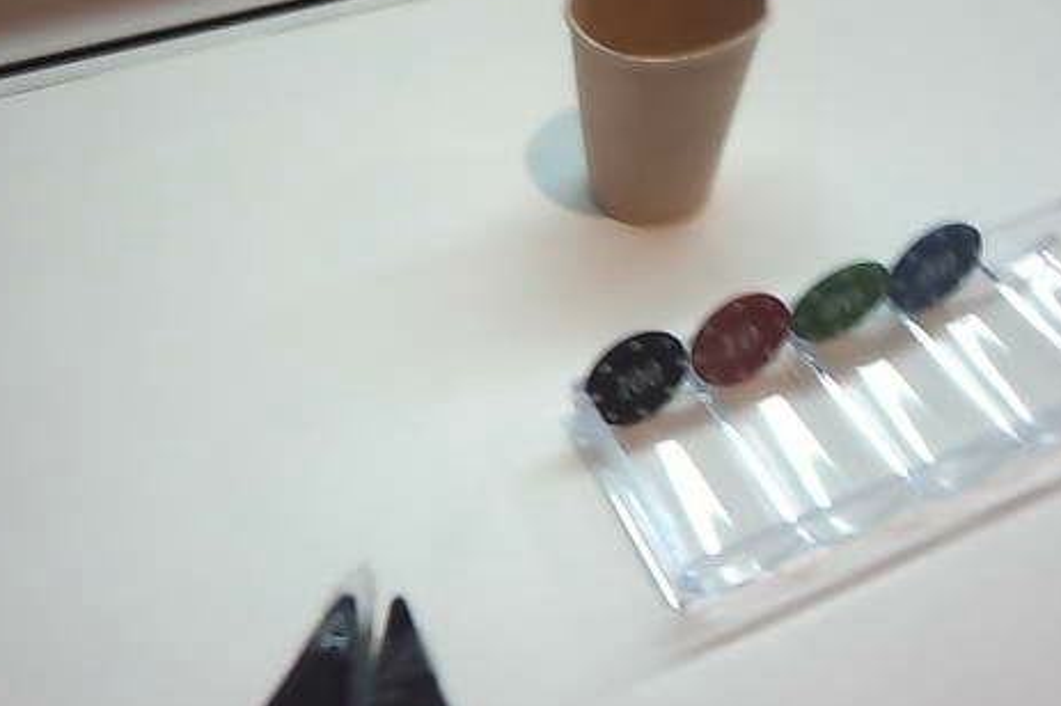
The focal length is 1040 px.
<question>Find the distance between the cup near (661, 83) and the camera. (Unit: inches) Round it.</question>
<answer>14 in</answer>
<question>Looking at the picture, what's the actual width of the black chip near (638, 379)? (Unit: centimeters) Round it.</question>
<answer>4 cm</answer>
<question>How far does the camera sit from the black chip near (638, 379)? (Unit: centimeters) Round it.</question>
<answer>35 cm</answer>
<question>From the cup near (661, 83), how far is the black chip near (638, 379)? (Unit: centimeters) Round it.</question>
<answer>10 cm</answer>
